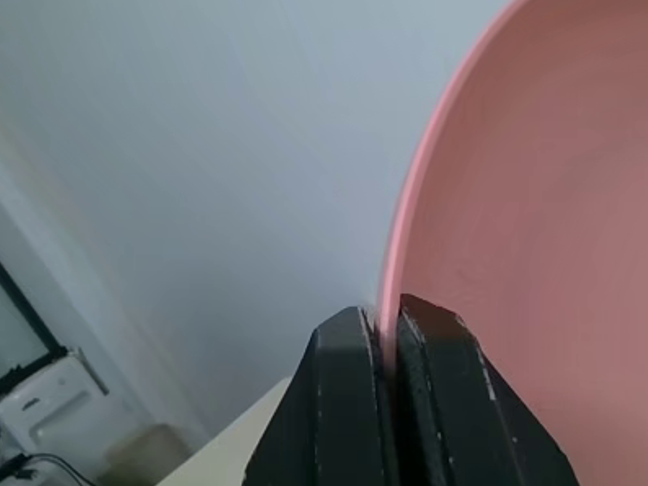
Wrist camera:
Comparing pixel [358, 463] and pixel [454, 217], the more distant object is pixel [454, 217].
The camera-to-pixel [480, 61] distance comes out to 10.5 cm.
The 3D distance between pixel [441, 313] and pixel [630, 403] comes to 7.2 cm.
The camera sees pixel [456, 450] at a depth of 6.3 cm.
